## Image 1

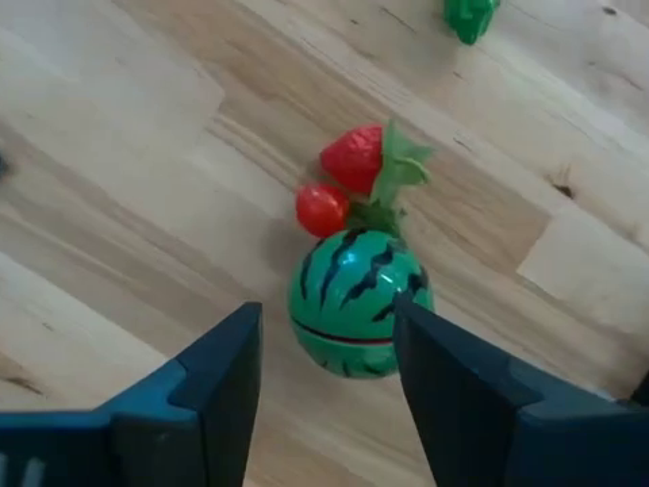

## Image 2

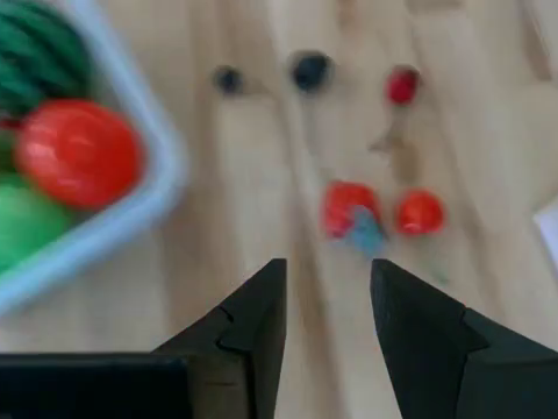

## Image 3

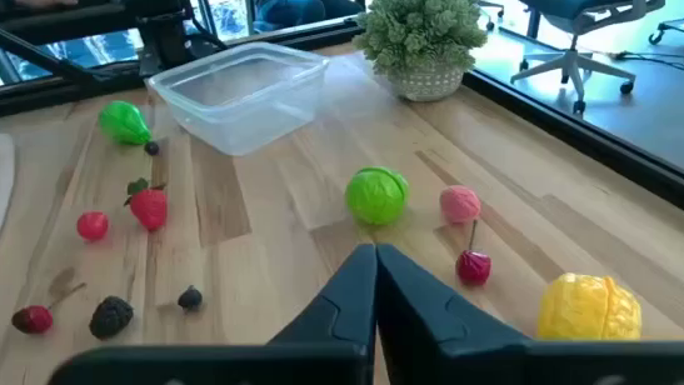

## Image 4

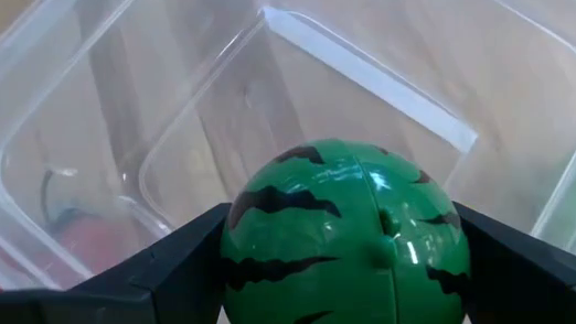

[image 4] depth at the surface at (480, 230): 8.2cm
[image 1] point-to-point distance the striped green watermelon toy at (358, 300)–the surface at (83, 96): 16.5cm
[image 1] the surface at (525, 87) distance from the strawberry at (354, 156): 9.9cm
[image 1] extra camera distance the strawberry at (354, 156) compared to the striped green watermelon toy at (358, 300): 2.7cm
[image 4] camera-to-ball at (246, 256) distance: 7.5cm
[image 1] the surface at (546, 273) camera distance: 23.0cm
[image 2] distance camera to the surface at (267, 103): 23.9cm
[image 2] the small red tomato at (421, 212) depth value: 20.2cm
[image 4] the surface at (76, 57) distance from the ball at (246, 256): 16.0cm
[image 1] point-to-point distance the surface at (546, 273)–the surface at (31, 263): 25.9cm
